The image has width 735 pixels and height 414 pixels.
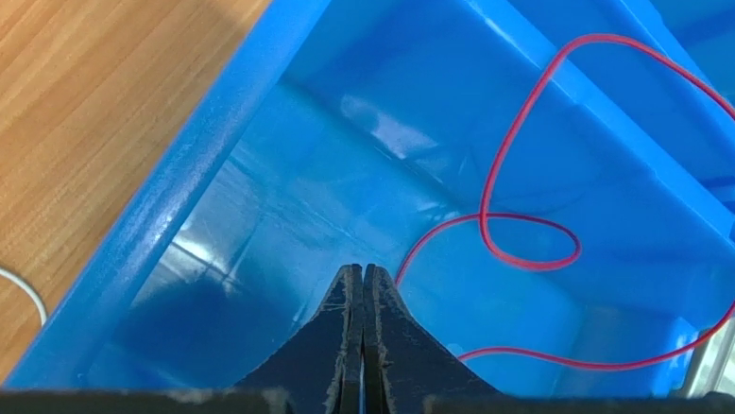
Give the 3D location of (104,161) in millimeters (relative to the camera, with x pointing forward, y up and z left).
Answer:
(227, 17, 98)

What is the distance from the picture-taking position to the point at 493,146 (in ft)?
0.741

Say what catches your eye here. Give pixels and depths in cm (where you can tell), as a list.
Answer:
- blue bin (206, 149): 13.4 cm
- red cable (592, 38)

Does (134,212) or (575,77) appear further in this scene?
(575,77)

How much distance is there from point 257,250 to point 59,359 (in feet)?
0.434

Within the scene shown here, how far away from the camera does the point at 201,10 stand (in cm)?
24.8

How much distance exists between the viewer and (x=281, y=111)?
0.255 m

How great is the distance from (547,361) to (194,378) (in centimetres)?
17.4

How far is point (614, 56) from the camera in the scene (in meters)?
0.216

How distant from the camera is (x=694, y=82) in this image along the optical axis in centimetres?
20.5

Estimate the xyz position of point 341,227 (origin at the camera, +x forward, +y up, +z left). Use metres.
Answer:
(0.265, -0.009, 0.011)

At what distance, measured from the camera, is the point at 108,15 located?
23.2 centimetres

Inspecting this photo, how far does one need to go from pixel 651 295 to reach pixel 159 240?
0.735ft

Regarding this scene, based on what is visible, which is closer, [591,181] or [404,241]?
[591,181]

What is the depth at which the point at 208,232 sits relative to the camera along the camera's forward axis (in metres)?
0.239

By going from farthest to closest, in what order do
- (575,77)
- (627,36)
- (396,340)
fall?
(627,36) → (575,77) → (396,340)

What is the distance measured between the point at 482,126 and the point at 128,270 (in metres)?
0.134

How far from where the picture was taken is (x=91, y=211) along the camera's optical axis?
22.4cm
